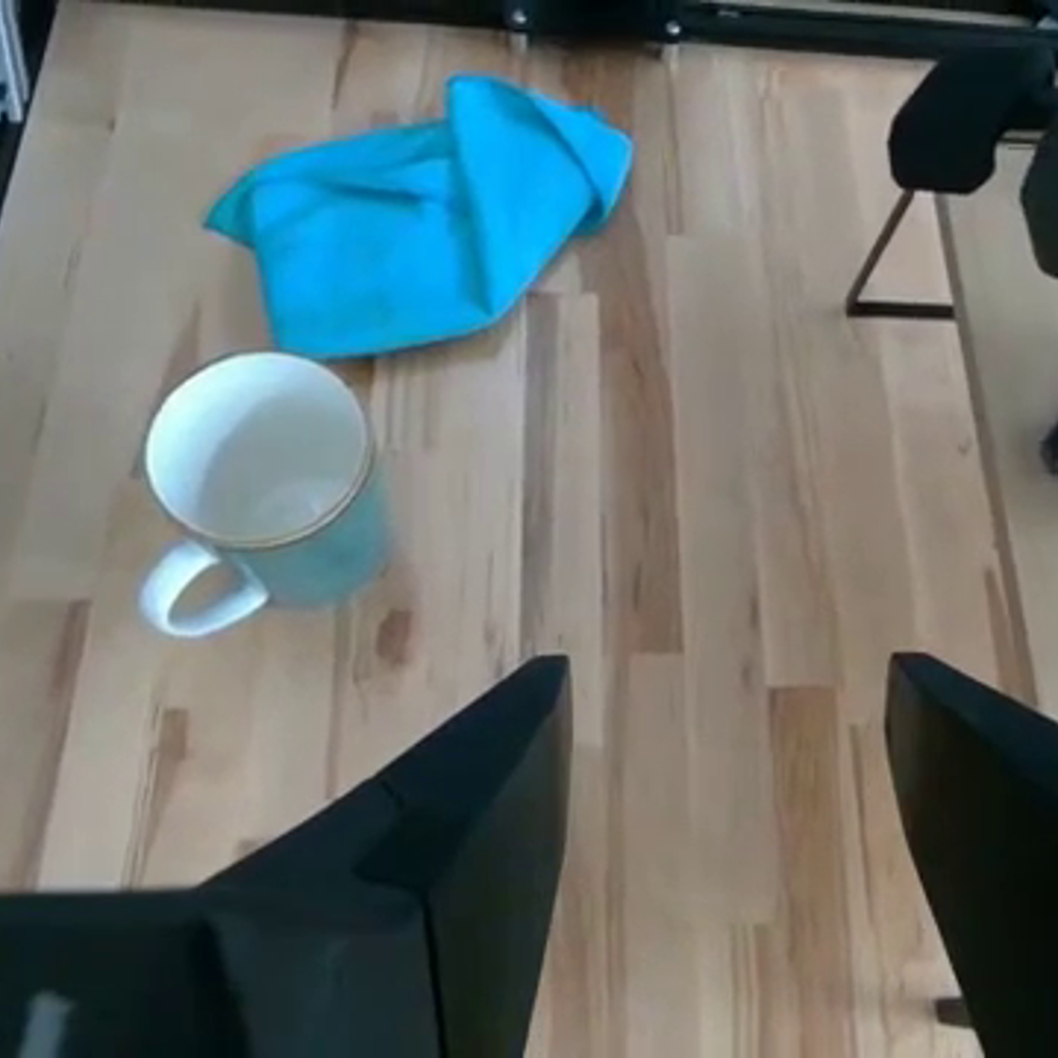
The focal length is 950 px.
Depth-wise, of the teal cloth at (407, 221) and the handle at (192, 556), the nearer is the handle.
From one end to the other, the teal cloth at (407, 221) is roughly 248 mm.
